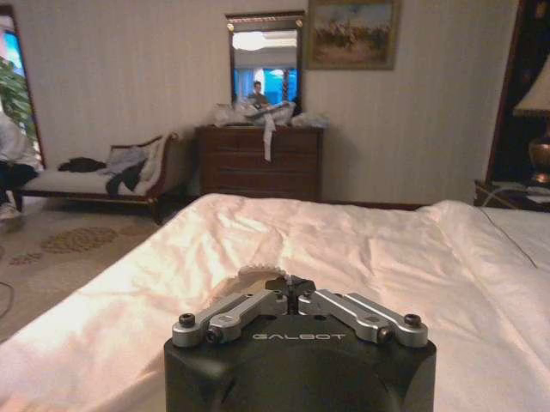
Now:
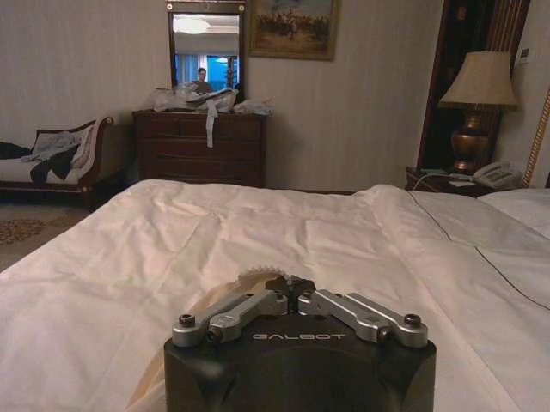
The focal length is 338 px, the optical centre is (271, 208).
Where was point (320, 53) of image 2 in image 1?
[379, 63]
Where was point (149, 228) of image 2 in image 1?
[214, 244]
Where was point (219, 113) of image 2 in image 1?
[277, 127]
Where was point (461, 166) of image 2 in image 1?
[541, 178]
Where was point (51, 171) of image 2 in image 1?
[122, 183]
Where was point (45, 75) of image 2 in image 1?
[120, 96]
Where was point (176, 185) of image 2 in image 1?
[238, 200]
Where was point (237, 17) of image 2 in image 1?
[295, 32]
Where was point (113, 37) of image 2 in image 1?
[178, 58]
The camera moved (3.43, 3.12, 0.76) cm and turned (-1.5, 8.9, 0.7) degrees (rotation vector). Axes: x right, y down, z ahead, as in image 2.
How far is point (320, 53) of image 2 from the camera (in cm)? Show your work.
In image 1: (379, 63)
Lens distortion: small
Without the rotation = (379, 63) rotated by (1.5, -8.9, -0.7) degrees = (323, 57)
Shift in y = 57 - 53 = 4 px, too small to triangulate
Depth by eye ≈ 323.5 cm
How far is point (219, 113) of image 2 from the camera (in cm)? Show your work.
In image 1: (277, 127)
Lens distortion: small
Without the rotation = (277, 127) rotated by (1.5, -8.9, -0.7) degrees = (223, 117)
Shift in x = 223 - 219 = 4 px, too small to triangulate
Depth by eye ≈ 295.5 cm
